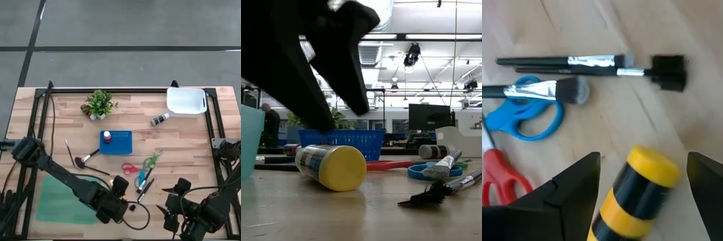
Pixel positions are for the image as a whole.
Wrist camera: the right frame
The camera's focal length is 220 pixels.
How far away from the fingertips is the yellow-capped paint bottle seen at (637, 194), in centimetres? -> 2.6 centimetres
